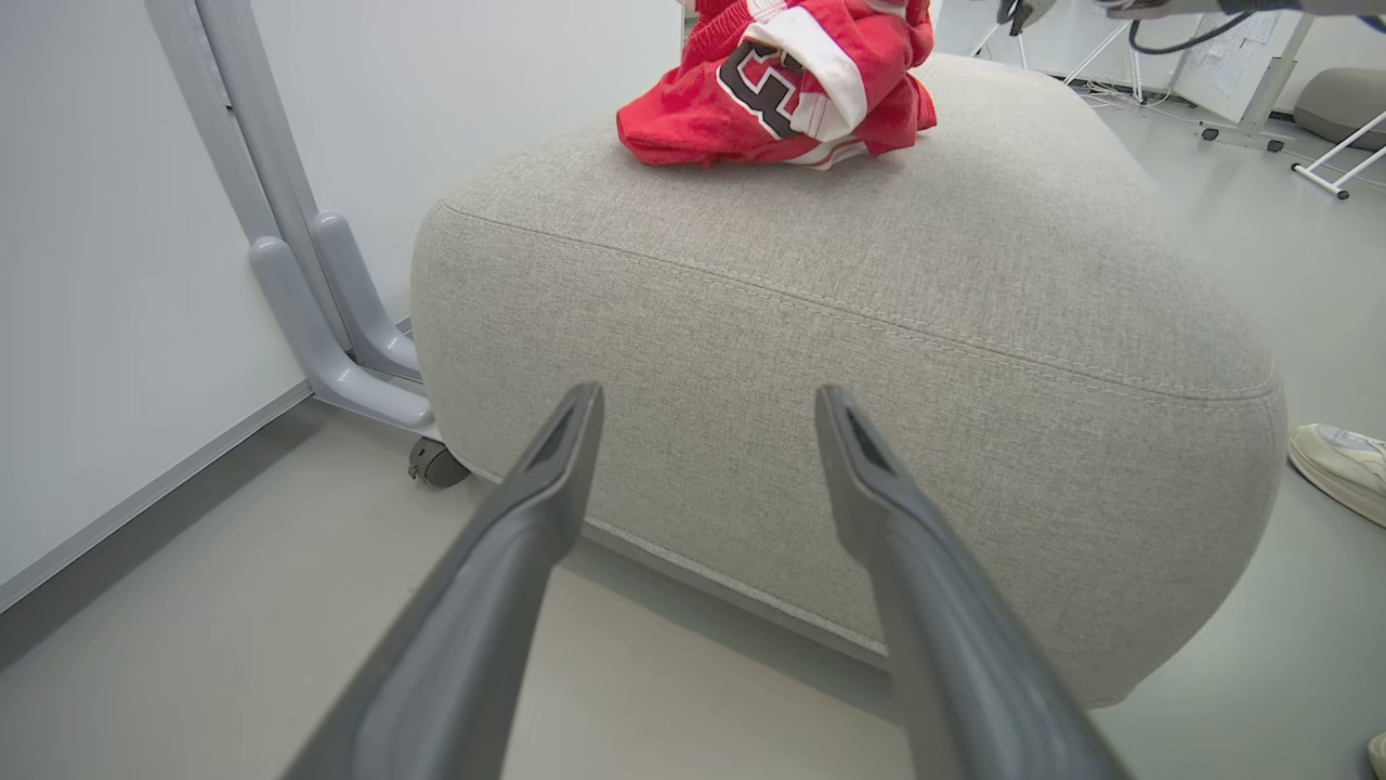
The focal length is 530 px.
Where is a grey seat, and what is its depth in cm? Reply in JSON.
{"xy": [945, 277], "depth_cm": 26.8}
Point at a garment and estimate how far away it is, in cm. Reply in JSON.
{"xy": [792, 90], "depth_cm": 29.6}
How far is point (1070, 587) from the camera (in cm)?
25.9
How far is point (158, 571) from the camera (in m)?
0.468
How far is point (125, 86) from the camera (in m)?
0.371
